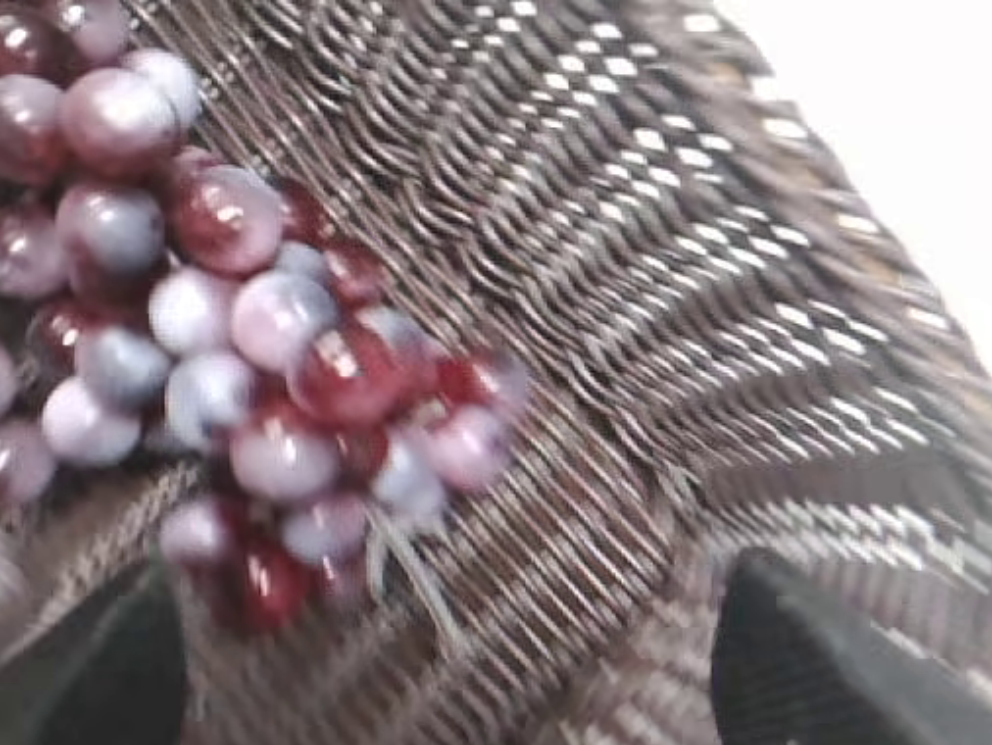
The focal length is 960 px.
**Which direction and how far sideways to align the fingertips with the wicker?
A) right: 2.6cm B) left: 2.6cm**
A)

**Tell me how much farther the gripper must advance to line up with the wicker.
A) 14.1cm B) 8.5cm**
B)

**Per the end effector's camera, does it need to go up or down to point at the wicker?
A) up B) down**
A)

